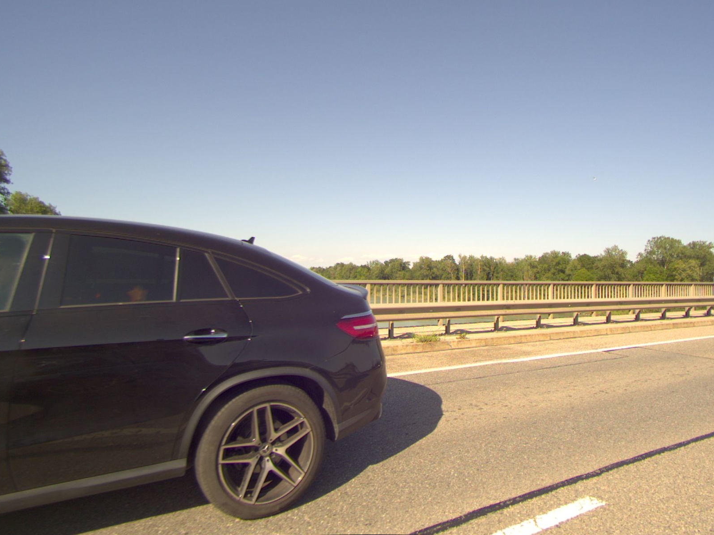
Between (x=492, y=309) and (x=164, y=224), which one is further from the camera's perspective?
(x=492, y=309)

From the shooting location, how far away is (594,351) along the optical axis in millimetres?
7754

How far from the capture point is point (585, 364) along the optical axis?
6.70 m

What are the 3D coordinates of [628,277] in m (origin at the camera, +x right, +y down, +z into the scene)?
(8.51, 0.30, 13.42)

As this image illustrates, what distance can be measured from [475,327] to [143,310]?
808cm

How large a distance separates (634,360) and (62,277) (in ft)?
25.2

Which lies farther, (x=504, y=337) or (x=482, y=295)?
(x=482, y=295)

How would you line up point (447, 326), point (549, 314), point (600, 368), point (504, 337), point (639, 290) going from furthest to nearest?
1. point (639, 290)
2. point (549, 314)
3. point (447, 326)
4. point (504, 337)
5. point (600, 368)

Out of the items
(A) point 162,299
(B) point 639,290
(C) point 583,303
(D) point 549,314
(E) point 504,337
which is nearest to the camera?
(A) point 162,299

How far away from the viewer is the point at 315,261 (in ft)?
10.6

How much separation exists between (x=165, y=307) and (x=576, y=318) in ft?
36.1

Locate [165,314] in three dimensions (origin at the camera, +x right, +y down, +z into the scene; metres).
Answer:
(-1.04, 0.25, 2.43)

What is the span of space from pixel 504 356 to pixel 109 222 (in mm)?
6142

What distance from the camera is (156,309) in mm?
2416

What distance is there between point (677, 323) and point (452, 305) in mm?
7559

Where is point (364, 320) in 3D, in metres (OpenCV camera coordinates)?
(0.06, 0.35, 3.04)

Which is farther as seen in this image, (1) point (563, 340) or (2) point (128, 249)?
(1) point (563, 340)

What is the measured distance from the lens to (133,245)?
2.62 m

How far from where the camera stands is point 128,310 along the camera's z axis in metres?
2.37

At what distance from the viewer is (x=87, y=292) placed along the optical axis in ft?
8.46

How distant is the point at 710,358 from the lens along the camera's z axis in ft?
23.5

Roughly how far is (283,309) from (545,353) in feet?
19.9

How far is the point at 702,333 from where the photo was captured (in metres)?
9.89
